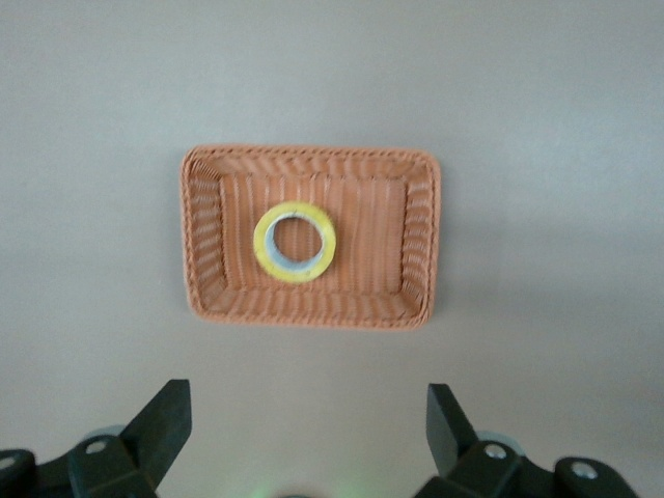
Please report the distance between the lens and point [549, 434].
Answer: 25.5 inches
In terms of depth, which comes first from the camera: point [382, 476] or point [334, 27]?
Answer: point [334, 27]
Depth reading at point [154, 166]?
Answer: 23.4 inches
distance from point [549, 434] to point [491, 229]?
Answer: 13.9 inches
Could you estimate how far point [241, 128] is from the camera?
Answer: 22.8 inches
